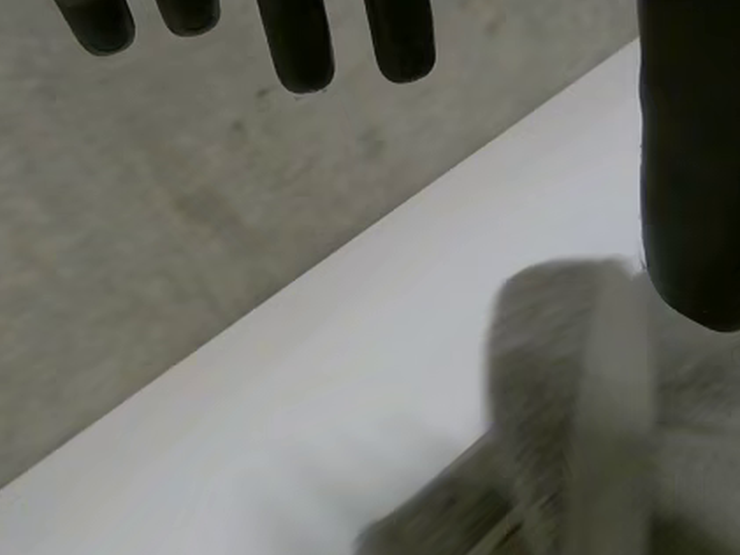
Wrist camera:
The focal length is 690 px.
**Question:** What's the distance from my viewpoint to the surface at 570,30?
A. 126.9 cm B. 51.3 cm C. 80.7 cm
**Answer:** C. 80.7 cm

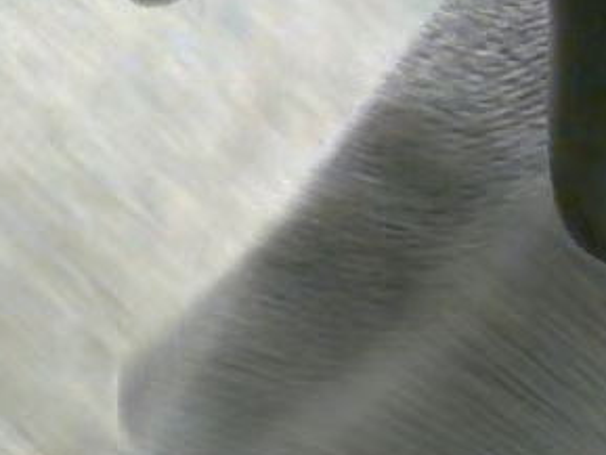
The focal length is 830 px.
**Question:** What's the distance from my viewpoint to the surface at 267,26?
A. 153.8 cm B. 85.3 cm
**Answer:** B. 85.3 cm

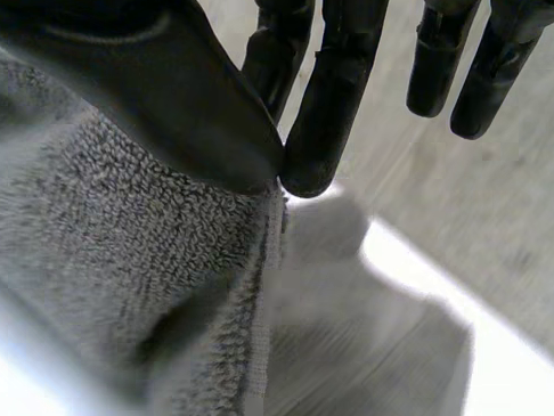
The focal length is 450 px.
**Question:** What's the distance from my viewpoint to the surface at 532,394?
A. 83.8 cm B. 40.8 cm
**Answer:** B. 40.8 cm

